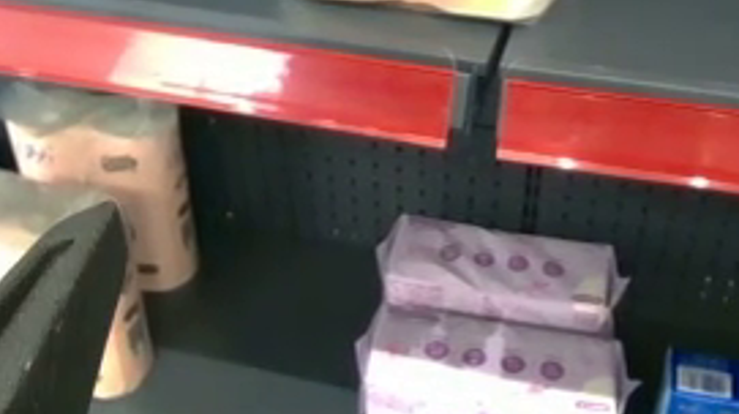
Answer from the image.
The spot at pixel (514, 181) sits 83.8 cm from the camera.
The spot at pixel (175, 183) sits 82.3 cm from the camera.
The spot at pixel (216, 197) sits 95.9 cm from the camera.
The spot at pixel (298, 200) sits 93.1 cm from the camera.
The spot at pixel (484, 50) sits 46.2 cm from the camera.
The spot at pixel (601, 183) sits 81.4 cm from the camera.
